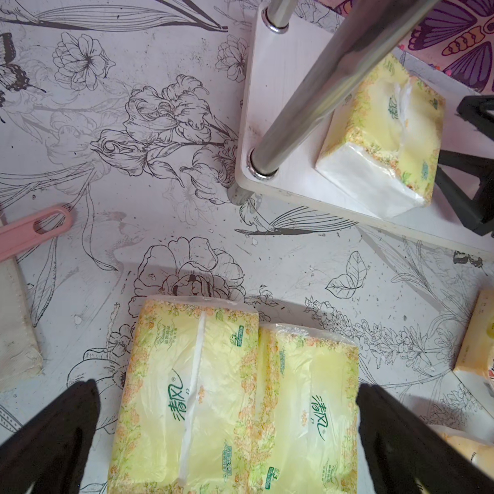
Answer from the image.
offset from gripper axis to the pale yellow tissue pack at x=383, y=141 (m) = right 0.122 and up 0.056
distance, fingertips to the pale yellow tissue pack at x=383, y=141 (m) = 0.214
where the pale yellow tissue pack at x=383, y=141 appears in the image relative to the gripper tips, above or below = above
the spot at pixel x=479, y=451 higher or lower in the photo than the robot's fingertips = lower
